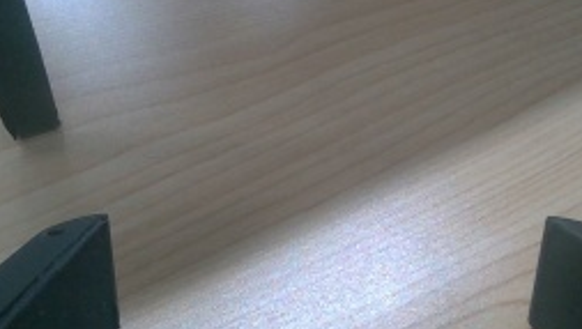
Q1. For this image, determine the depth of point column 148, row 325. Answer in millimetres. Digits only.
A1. 114

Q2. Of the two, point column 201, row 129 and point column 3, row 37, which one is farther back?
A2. point column 201, row 129

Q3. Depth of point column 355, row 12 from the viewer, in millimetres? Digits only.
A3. 219

